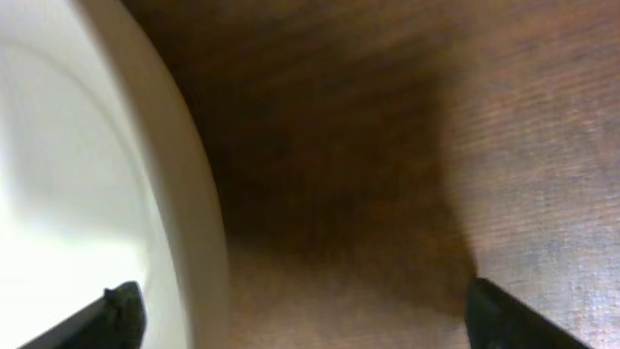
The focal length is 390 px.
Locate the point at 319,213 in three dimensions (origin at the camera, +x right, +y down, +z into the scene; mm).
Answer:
(2, 10, 105)

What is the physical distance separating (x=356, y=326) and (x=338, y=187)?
0.040 metres

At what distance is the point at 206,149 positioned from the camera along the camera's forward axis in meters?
0.109

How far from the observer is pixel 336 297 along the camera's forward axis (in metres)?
0.109

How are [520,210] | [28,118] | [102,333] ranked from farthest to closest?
[28,118] → [520,210] → [102,333]

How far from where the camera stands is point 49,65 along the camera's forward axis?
0.359 ft

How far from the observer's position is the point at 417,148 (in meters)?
0.095

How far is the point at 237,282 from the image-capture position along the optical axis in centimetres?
11.6

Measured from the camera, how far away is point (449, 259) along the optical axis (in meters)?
0.099

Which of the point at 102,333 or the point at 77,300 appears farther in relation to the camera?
the point at 77,300

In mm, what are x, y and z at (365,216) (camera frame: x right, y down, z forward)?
(14, 11, 102)

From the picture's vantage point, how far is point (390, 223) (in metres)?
0.100

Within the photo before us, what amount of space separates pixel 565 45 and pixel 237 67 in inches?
2.96

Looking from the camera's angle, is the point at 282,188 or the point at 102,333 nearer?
the point at 102,333

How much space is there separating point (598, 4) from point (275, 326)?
0.111 meters

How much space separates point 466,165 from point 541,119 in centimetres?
1.8

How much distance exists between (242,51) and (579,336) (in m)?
0.107

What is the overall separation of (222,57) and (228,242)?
5.2 centimetres

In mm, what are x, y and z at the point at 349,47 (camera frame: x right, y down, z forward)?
(10, -31, 93)

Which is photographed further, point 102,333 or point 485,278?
point 485,278

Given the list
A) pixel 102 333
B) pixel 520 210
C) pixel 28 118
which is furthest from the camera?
pixel 28 118

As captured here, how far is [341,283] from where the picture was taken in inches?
4.23

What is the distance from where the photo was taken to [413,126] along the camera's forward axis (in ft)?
0.308
